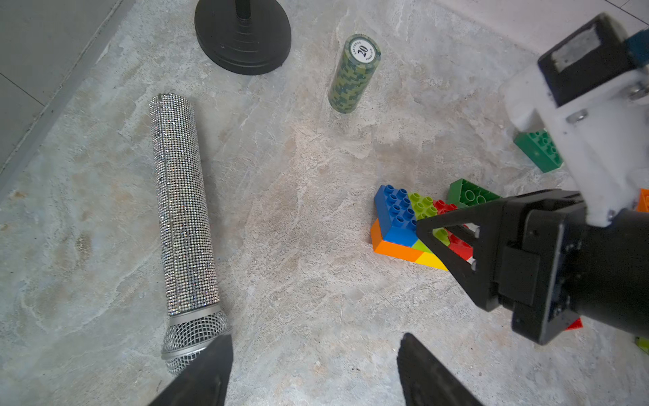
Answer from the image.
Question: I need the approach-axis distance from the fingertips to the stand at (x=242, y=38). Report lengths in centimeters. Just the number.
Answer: 25.7

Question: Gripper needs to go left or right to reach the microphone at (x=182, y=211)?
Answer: left

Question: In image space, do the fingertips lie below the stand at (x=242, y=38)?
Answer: yes

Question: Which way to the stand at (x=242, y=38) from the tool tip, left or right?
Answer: left

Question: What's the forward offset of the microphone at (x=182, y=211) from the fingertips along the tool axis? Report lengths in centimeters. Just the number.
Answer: 10.6

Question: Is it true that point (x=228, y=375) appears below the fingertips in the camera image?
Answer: yes

